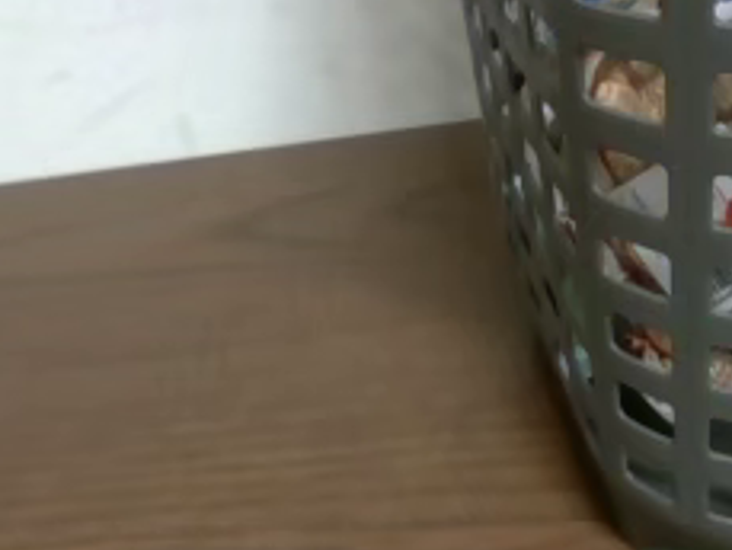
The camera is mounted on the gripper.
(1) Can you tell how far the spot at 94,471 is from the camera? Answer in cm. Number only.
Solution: 38.1
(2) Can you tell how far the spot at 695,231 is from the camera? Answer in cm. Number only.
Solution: 21.6
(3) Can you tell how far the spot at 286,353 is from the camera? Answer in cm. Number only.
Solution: 43.4
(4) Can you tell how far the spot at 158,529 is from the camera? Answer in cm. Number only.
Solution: 35.2
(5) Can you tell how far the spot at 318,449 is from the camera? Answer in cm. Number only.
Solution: 37.8
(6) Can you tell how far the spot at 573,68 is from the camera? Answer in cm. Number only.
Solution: 21.9
